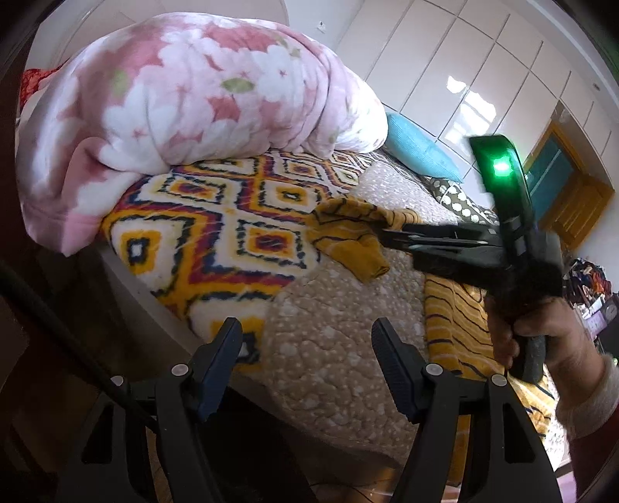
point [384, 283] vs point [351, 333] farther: Point [384, 283].
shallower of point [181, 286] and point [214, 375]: Point [214, 375].
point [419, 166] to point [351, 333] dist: 86.2 cm.
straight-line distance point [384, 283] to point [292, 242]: 12.4 cm.
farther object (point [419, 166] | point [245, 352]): Point [419, 166].
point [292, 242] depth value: 27.1 cm.
